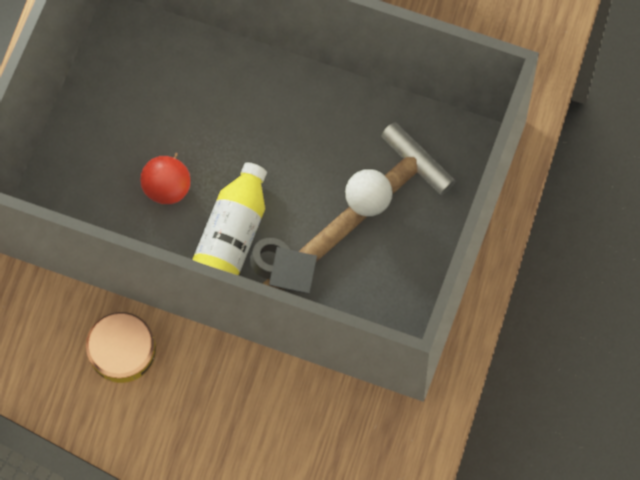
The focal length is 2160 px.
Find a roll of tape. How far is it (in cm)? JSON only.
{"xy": [261, 248], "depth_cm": 271.1}
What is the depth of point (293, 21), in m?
2.754
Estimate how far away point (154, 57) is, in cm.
285.2
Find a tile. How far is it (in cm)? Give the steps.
Position in the image: (293, 270)
Edge pixels: (273, 266), (312, 274)
Size in the image = √((312 - 273)² + (274 - 266)²) = 40 px
Real size ≈ 5.0 cm
Depth = focal length × real size / size in the image = 2160 × 5.0 / 40 = 270.0 cm
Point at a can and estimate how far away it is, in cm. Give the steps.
Position in the image: (121, 347)
Edge pixels: (121, 312), (121, 382)
Size in the image = 382 - 312 = 70 px
Real size ≈ 8.8 cm
Depth = focal length × real size / size in the image = 2160 × 8.8 / 70 = 271.5 cm
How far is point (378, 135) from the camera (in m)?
2.810
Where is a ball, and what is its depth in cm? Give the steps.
Position in the image: (368, 192)
Edge pixels: (346, 193), (391, 193)
Size in the image = 391 - 346 = 45 px
Real size ≈ 5.6 cm
Depth = focal length × real size / size in the image = 2160 × 5.6 / 45 = 268.8 cm
